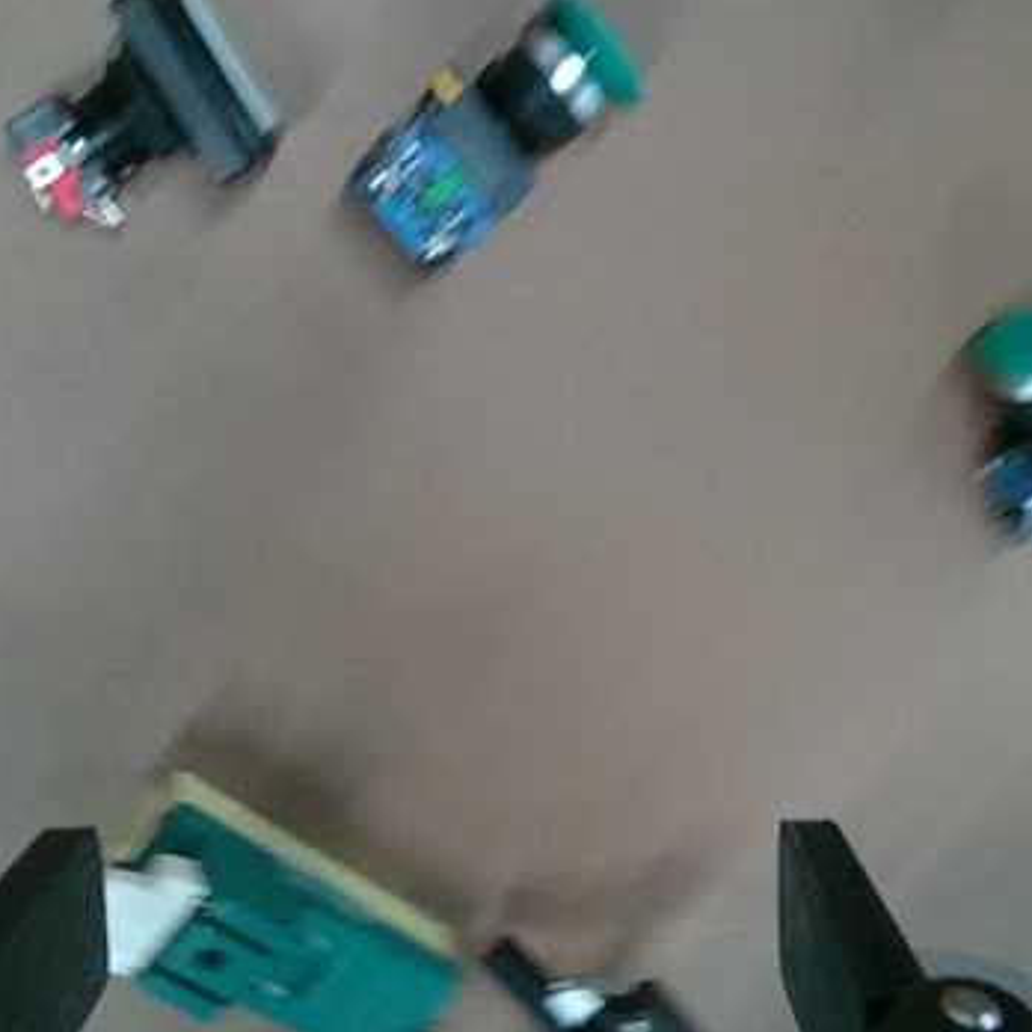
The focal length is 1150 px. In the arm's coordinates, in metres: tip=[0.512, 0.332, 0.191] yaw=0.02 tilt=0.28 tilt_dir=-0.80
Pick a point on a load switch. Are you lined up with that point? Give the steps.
Load switch: pixel (289, 938)
Spot straight below the gripper: (346, 424)
Error right in the image ≈ -0.029 m
Error up in the image ≈ -0.147 m
Image right, in the arm's axes = (cos(yaw), sin(yaw)) = (cos(0.02), sin(0.02)) = (1.000, 0.020)
Image up, in the arm's axes = (-sin(yaw), cos(yaw)) = (-0.020, 1.000)
Move = error right × image right + error up × image up = -0.029 × (1.000, 0.020) + (-0.147) × (-0.020, 1.000) = (-0.026, -0.148) m
Goal = tip + move = (0.512, 0.332) + (-0.026, -0.148) = (0.486, 0.184) m
Distance to move = √((-0.026)² + (-0.148)²) = 0.150 m
Lined up (within 0.02 m)? 0.150 ≥ 0.02, so no
